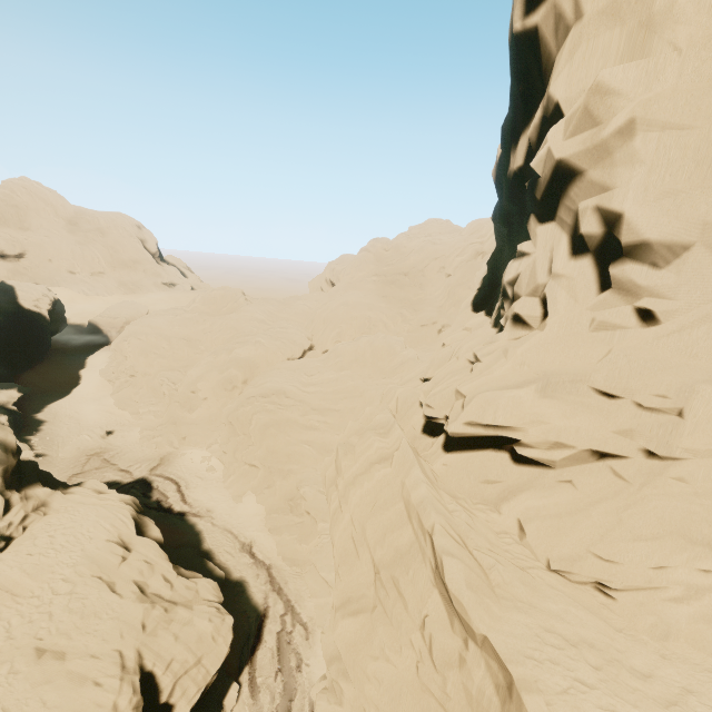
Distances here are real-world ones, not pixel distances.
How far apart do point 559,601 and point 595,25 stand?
12540 millimetres

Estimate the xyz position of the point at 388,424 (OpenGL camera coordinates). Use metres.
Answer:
(1.22, -2.54, -13.20)

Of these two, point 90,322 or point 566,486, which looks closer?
point 566,486

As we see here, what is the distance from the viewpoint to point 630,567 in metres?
8.09

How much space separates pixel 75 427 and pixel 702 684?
54.4 meters

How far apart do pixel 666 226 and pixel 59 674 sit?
2417cm

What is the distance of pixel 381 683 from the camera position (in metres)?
9.95

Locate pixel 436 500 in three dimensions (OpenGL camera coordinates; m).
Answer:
(2.19, -3.91, -9.67)

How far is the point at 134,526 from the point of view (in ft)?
72.4

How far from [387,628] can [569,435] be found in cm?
749

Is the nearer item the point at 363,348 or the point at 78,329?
the point at 363,348

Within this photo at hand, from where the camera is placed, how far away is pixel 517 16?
8.95 meters

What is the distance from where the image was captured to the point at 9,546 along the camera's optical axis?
18.7 m

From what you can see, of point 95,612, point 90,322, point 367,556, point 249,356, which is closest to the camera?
point 367,556

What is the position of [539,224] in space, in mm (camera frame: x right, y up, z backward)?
(5032, 3625, -9789)

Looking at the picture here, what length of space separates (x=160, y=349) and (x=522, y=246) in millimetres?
47588

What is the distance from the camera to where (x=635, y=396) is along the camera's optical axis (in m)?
8.70

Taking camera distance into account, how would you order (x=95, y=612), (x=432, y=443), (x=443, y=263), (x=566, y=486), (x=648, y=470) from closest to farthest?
(x=648, y=470), (x=566, y=486), (x=432, y=443), (x=95, y=612), (x=443, y=263)

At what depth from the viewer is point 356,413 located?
1242 inches

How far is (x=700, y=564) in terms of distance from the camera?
7867mm

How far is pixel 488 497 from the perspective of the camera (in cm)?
1060

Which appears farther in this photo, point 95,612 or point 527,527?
point 95,612

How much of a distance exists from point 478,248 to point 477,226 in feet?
18.1
